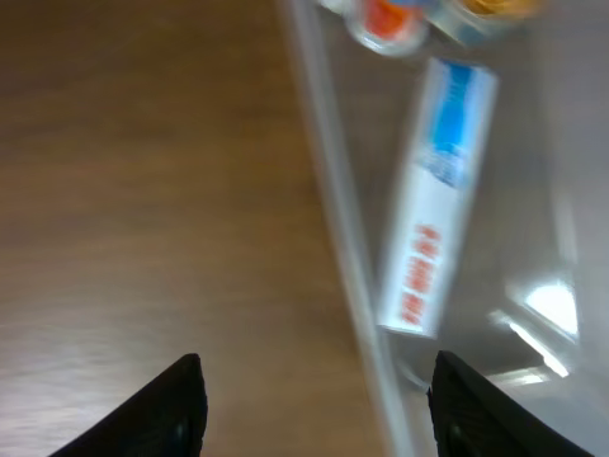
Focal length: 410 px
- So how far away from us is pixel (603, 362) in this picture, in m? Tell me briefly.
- The distance from the camera to pixel (603, 362) is 0.242 metres.
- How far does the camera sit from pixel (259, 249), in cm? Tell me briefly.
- In this image, the depth of pixel (259, 249) is roughly 24.8 centimetres.
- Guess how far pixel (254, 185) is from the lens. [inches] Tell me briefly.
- The camera is separated from pixel (254, 185) by 9.5 inches.
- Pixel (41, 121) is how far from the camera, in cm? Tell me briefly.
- The estimated depth of pixel (41, 121) from the camera is 24.7 centimetres.
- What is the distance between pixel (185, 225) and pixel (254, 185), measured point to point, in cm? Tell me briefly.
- A string stretched from pixel (185, 225) to pixel (254, 185) would measure 4.8 centimetres.
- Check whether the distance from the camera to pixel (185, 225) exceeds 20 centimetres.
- yes
